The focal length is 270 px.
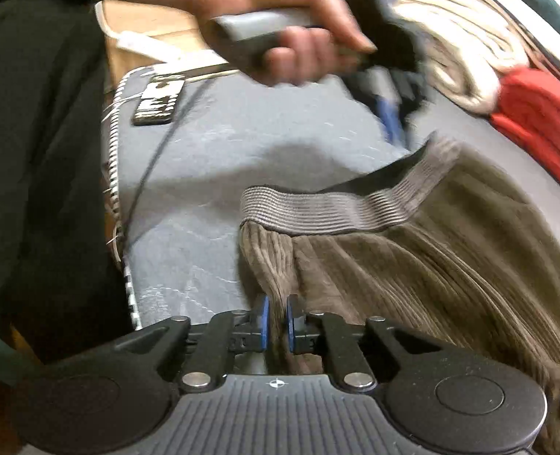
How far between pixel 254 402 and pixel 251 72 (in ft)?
0.717

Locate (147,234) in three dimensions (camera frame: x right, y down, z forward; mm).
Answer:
(-153, 7, 293)

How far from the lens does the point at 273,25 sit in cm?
16.6

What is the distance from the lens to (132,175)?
362 millimetres

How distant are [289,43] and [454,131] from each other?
0.598m

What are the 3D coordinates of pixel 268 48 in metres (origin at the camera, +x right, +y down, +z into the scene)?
(-0.009, -0.136, 0.176)

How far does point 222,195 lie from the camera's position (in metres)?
0.340

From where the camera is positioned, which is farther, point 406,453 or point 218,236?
point 218,236

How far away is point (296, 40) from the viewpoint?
6.77 inches

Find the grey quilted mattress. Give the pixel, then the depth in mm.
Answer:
(214, 143), 430 mm

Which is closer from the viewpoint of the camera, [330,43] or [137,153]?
[330,43]

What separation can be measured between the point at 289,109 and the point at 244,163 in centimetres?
21.8

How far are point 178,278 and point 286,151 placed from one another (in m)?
0.261

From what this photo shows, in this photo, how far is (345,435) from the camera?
4.0cm

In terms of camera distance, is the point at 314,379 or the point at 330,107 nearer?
the point at 314,379

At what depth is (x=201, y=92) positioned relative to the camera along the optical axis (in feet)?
1.933

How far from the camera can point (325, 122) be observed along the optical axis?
19.91 inches

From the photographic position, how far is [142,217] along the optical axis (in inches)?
12.05
